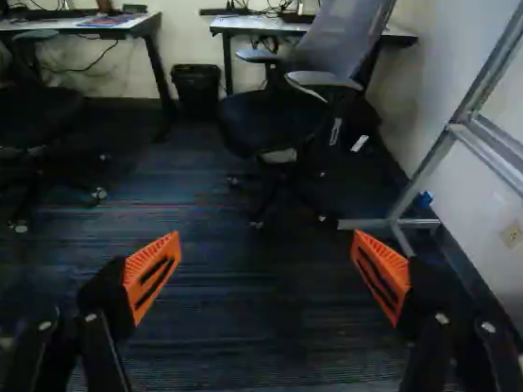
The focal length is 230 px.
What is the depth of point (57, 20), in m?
1.318
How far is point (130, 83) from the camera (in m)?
2.012
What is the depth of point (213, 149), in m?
1.690
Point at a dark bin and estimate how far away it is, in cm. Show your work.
Location: (197, 91)
Opposite edges: (177, 91), (218, 91)
Size in pixels = 218 - 177 = 41 px
True size: about 32.5 cm
Distance = focal length * true size / size in pixels = 230 * 32.5 / 41 = 182.3 cm
